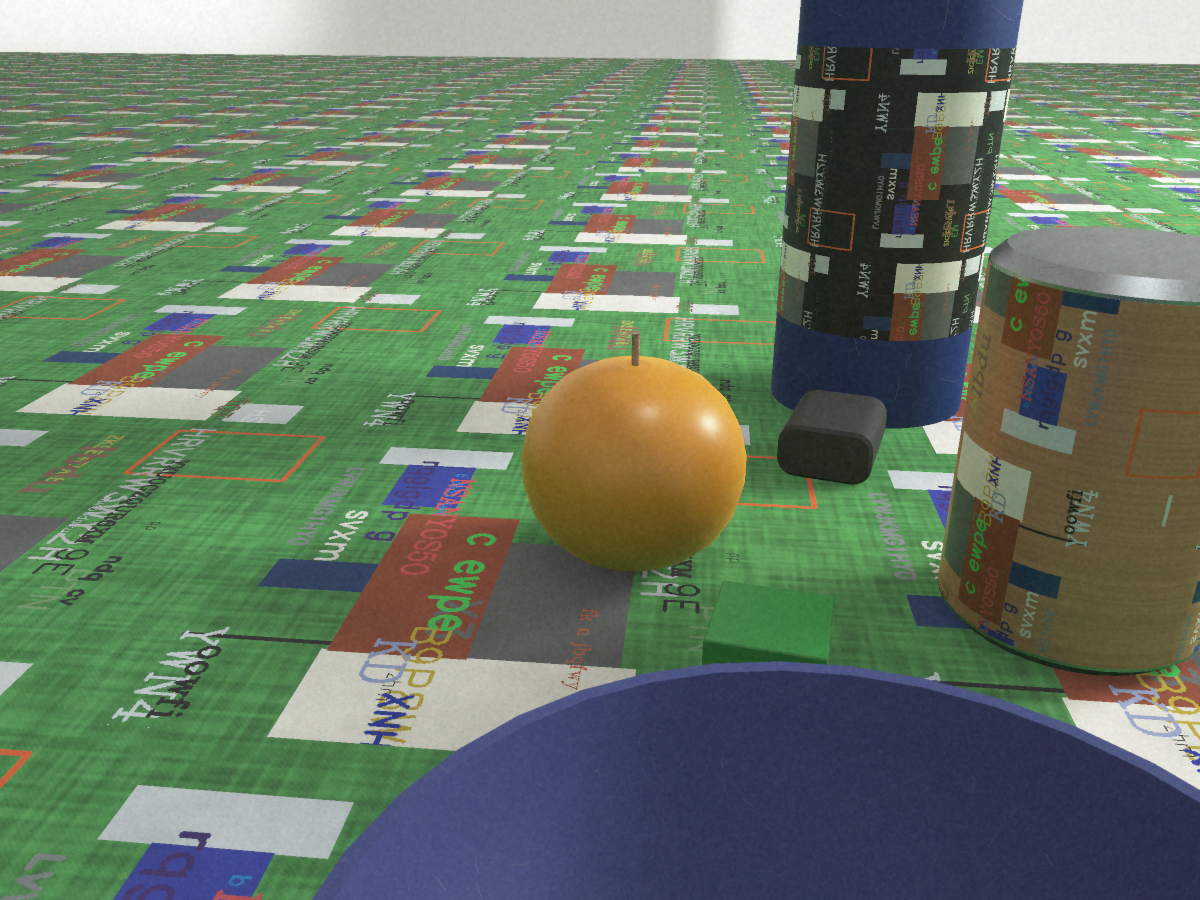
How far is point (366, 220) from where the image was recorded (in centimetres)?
88.6

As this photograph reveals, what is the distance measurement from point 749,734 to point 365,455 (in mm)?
256

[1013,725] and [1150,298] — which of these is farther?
[1150,298]

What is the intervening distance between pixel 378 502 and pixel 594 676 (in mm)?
133

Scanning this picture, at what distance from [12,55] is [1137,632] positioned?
5.117 metres

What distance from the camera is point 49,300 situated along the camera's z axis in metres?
0.632

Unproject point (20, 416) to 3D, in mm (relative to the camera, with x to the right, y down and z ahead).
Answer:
(-259, -15, 450)

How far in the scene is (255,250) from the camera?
77.0cm

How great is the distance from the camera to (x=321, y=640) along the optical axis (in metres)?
0.290

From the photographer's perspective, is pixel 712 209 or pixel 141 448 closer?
pixel 141 448

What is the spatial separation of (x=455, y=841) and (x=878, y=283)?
31.7cm

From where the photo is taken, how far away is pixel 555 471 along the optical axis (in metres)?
0.299

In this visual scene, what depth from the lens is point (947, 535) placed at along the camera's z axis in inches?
11.93

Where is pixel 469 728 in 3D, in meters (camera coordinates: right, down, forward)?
(-0.033, 0.070, 0.255)

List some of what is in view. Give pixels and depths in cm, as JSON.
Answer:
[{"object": "plug", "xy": [832, 437], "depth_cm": 38.4}]

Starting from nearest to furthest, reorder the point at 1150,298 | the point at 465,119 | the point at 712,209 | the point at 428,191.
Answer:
the point at 1150,298 → the point at 712,209 → the point at 428,191 → the point at 465,119

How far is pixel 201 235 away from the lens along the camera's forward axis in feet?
2.695

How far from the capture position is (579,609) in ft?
1.005
